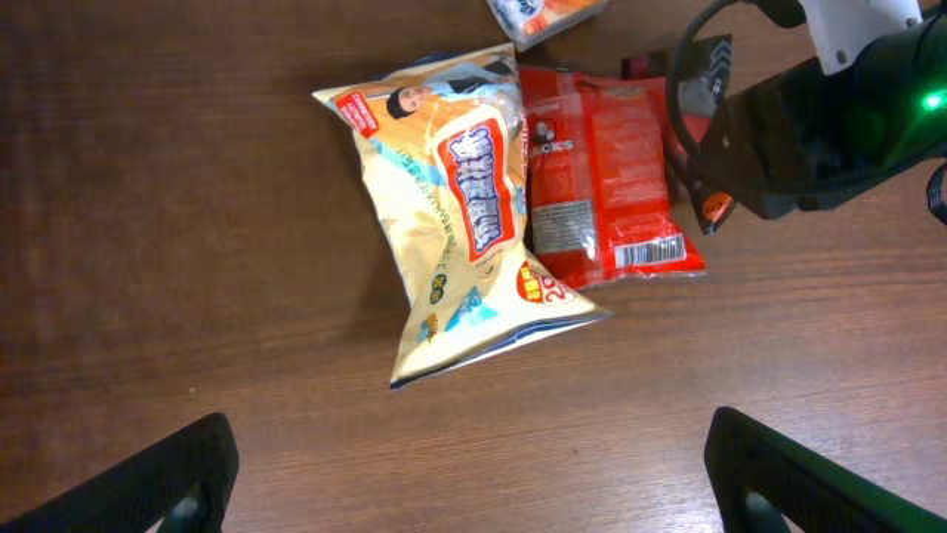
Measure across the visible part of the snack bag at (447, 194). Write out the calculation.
Actual size ~ 18.0 cm
Edge pixels: (406, 70), (500, 352)
Size in the image = sqrt((500 - 406)**2 + (352 - 70)**2) = 297 px
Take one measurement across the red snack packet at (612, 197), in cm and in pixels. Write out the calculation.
Actual size ~ 13.5 cm
Edge pixels: (599, 79), (621, 276)
Size in the image = sqrt((621 - 599)**2 + (276 - 79)**2) = 198 px
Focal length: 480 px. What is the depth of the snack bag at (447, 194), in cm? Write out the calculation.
Distance from the camera = focal length * actual size / size in the image = 480 * 18.0 / 297 = 29.1 cm
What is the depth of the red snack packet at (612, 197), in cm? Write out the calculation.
Distance from the camera = focal length * actual size / size in the image = 480 * 13.5 / 198 = 32.7 cm
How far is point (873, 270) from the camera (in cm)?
36.6
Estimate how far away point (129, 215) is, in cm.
31.1
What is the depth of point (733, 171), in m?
0.268
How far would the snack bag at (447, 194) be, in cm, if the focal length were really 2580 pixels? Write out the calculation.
Distance from the camera = focal length * actual size / size in the image = 2580 * 18.0 / 297 = 156.4 cm
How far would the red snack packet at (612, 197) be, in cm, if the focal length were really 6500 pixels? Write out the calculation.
Distance from the camera = focal length * actual size / size in the image = 6500 * 13.5 / 198 = 443.2 cm
